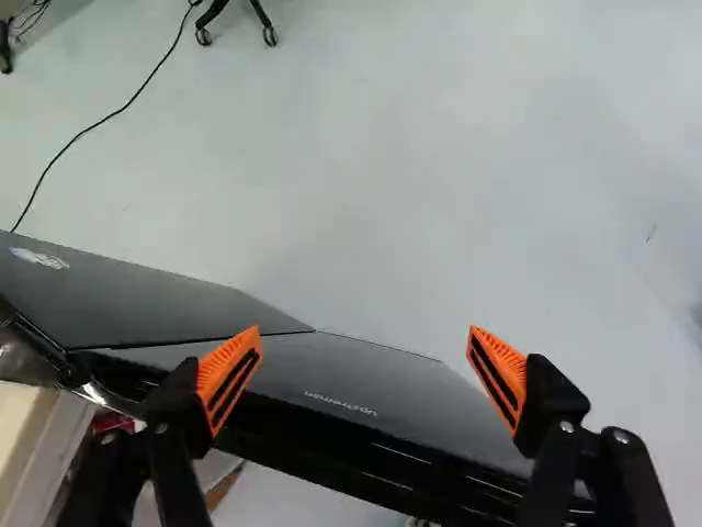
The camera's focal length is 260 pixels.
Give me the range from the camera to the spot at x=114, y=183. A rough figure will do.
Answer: Estimated at 125 cm.
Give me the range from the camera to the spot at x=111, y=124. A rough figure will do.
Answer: Estimated at 133 cm.
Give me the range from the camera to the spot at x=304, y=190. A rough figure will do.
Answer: Estimated at 113 cm.
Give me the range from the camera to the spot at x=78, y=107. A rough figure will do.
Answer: Estimated at 139 cm.
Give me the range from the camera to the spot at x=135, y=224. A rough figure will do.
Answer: Estimated at 119 cm.
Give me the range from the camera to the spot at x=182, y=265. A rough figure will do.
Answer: Estimated at 113 cm.
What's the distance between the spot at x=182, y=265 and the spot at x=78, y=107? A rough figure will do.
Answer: Approximately 123 cm.
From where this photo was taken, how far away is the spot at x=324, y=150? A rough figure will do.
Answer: That's 115 cm.
